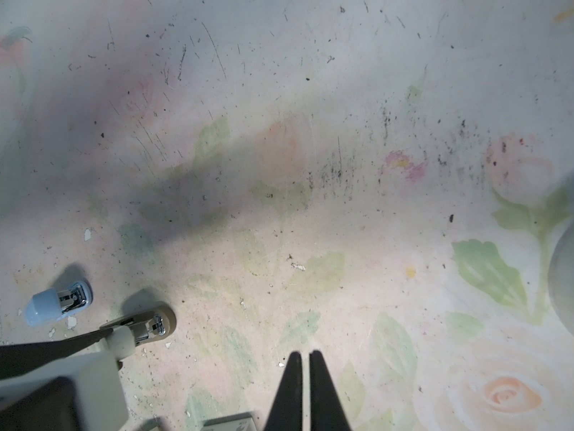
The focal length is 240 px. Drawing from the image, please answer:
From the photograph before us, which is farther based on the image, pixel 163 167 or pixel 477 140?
pixel 163 167

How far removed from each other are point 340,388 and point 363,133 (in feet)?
0.596

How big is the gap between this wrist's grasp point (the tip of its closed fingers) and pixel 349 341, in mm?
103

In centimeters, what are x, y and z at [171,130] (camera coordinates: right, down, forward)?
(-10.3, -7.1, 23.0)

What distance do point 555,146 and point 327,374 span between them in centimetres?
18.4

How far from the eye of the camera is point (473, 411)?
0.152m

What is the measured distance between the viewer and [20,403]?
7.1cm

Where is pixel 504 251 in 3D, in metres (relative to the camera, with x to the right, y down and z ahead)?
(0.141, 0.021, 0.146)

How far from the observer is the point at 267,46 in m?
0.198

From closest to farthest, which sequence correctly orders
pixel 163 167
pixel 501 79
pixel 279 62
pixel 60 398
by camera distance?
pixel 60 398 → pixel 501 79 → pixel 279 62 → pixel 163 167

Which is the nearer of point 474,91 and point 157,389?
point 474,91

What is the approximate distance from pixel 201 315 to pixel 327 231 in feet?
0.445

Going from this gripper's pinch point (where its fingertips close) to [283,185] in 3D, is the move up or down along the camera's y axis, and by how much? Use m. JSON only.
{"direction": "up", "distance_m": 0.076}

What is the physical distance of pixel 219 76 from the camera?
0.698 feet

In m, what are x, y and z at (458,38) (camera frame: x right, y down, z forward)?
(0.112, -0.107, 0.155)

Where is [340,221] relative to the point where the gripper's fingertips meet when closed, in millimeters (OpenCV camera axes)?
(36, -49, 88)

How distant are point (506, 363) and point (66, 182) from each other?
416mm

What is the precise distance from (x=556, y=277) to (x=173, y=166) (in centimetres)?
29.4

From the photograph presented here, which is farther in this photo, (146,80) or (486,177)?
(146,80)

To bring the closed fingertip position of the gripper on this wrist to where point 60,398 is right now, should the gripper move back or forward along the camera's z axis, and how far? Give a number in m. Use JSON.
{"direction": "back", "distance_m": 0.017}

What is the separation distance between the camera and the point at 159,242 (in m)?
0.236

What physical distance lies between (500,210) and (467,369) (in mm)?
102

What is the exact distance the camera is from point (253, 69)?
0.664 ft

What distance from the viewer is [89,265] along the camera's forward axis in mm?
266

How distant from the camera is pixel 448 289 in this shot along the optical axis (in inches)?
6.19

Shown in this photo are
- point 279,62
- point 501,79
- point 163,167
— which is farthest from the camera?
point 163,167

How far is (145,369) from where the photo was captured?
24.5 cm
